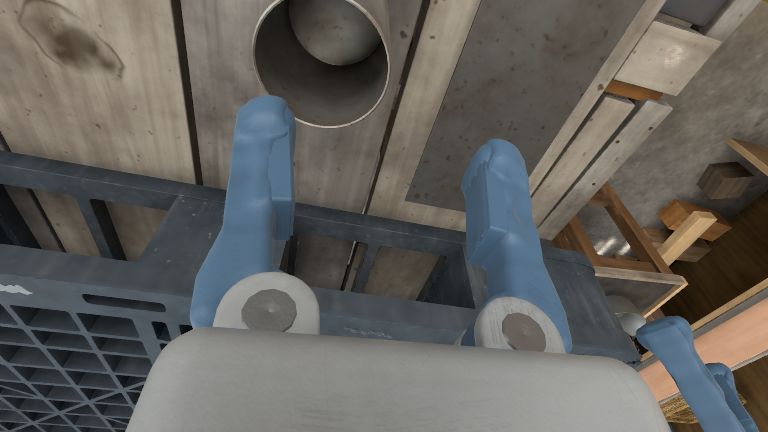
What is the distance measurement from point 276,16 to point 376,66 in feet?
0.265

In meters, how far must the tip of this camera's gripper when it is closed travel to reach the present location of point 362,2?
0.135

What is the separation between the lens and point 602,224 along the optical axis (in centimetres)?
157.6

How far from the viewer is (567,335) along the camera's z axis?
0.078m

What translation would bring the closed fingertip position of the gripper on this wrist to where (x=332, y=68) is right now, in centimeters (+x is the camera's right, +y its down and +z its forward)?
(-4.7, -11.0, 20.6)

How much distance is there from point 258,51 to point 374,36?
0.408 feet

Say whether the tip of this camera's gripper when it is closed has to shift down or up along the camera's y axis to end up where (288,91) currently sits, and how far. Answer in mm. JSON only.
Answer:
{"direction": "up", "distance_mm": 68}

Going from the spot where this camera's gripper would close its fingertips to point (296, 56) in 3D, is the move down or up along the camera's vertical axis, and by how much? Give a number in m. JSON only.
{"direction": "up", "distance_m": 0.110}

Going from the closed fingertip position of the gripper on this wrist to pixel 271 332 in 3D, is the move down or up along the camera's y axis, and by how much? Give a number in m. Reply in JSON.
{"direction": "down", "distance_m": 0.039}

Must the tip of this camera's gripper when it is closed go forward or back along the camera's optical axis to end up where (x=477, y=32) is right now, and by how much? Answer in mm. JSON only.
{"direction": "forward", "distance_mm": 191}

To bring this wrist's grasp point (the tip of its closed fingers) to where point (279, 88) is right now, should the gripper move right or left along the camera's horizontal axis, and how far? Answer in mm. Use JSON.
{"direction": "left", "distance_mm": 74}

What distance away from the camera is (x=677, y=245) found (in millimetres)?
1477

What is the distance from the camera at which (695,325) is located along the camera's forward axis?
127.8 cm

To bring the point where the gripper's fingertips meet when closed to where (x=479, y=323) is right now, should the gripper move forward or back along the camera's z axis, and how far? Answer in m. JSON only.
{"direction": "back", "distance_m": 0.047}

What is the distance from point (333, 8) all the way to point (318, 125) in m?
0.118

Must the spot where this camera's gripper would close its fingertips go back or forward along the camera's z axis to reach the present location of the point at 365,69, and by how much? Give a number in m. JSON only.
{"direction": "forward", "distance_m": 0.188}

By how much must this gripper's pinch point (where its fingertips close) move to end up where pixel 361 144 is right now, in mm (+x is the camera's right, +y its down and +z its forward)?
(-25, -55, 273)

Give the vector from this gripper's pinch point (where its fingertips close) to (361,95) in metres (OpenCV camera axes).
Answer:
(-0.018, -0.069, 0.155)

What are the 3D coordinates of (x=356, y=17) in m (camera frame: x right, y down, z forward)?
(-0.023, -0.167, 0.305)

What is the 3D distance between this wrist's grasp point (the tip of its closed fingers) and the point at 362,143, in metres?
0.279
